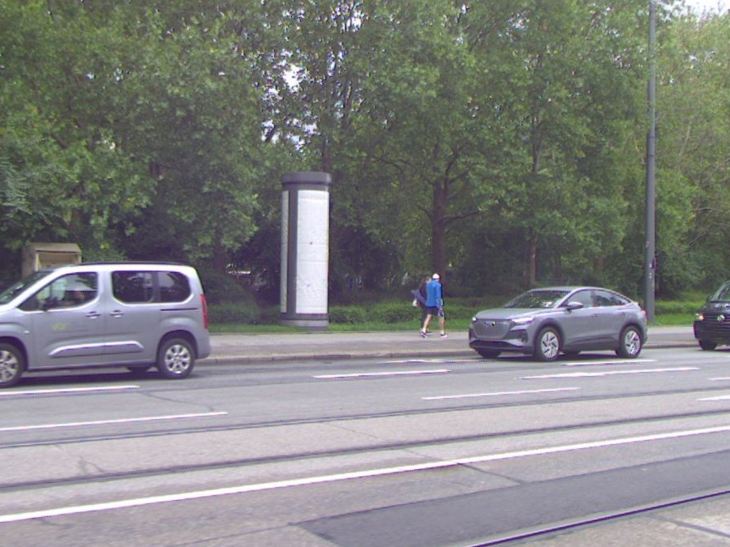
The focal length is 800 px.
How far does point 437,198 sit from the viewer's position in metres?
36.8

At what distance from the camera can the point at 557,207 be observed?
1214 inches

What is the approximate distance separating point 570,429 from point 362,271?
26.9 meters

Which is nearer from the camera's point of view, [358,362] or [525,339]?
[358,362]

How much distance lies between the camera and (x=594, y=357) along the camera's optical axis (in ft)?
56.0

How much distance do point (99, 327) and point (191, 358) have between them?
1.63 m

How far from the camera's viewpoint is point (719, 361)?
1678cm

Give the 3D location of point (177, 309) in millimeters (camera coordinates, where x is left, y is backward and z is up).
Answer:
(3034, -12591, -559)

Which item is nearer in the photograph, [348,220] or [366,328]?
[366,328]

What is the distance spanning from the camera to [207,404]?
353 inches

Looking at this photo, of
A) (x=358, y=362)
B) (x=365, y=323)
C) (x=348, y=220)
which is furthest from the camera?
(x=348, y=220)

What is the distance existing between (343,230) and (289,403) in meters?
25.7

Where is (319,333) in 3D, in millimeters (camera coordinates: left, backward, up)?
(1202, -20595, -1481)

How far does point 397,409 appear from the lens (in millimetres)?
9134

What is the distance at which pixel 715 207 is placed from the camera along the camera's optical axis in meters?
50.6

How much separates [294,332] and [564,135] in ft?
47.7

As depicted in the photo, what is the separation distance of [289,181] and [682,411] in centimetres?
1510

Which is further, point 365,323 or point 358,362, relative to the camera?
point 365,323

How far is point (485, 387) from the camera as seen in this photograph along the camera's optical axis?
11.3 metres

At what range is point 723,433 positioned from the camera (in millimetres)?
8468

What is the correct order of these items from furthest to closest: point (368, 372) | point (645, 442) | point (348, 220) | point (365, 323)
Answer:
point (348, 220) > point (365, 323) > point (368, 372) > point (645, 442)

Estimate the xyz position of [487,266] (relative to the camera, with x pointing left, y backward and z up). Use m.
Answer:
(-5.48, -38.07, 0.30)

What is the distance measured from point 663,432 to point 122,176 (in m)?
14.4
